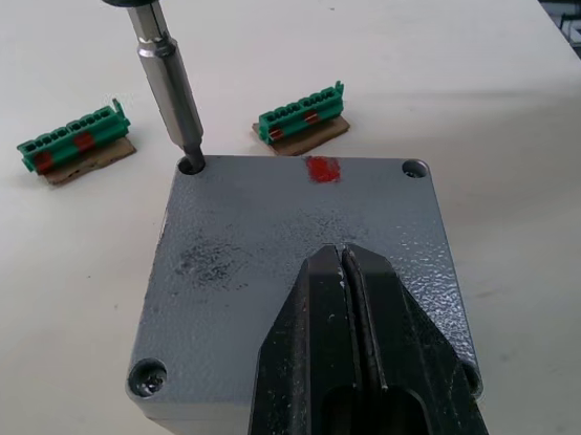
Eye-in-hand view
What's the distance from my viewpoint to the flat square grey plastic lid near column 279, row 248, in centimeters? 10.3
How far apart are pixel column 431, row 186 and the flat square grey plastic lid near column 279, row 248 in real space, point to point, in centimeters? 4.9
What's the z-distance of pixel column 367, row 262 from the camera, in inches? 3.6
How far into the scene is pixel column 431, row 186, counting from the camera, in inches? 4.6
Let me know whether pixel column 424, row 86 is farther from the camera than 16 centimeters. yes
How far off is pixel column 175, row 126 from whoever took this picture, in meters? 0.108
